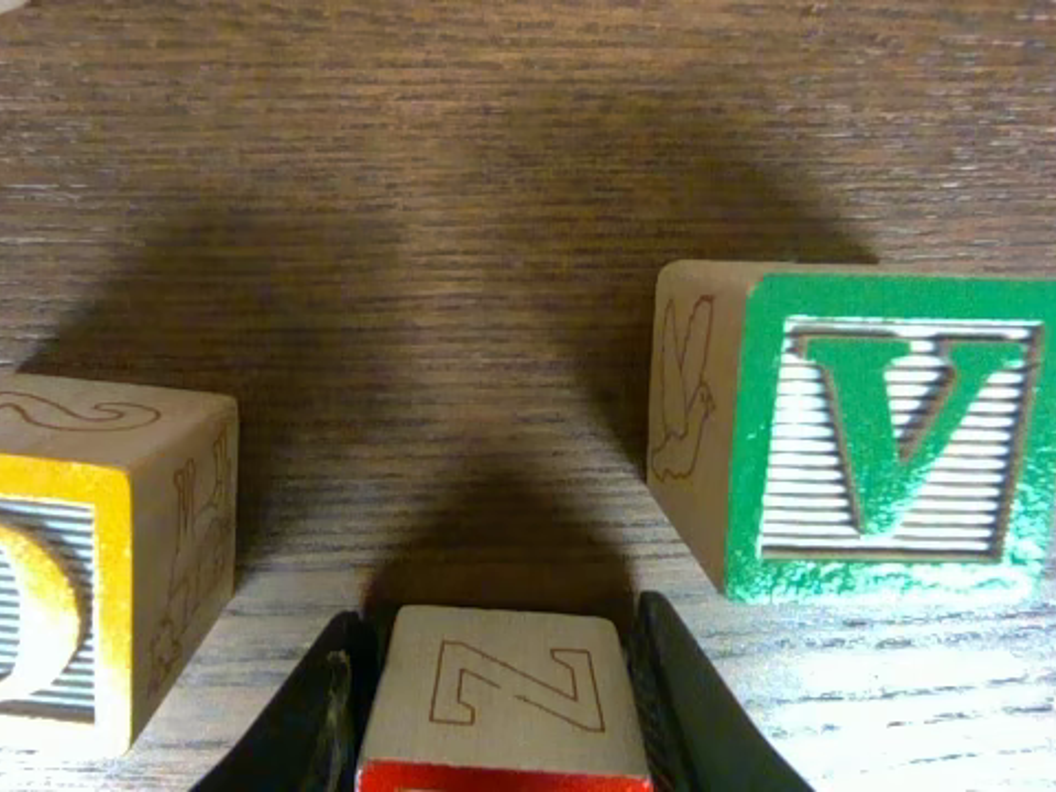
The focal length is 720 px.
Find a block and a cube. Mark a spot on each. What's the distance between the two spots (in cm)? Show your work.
Block: at (14, 504), depth ≈ 6.4 cm
Cube: at (504, 713), depth ≈ 7.6 cm
Difference in the image plane ≈ 5.1 cm
Depth difference = 7.6 - 6.4 = 1.2 cm
Straight-line distance = √(difference in the image plane² + depth difference²) = √(5.1² + 1.2²) = 5.2 cm
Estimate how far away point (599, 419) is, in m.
0.09
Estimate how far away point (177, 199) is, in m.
0.09
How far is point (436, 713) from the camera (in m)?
0.08
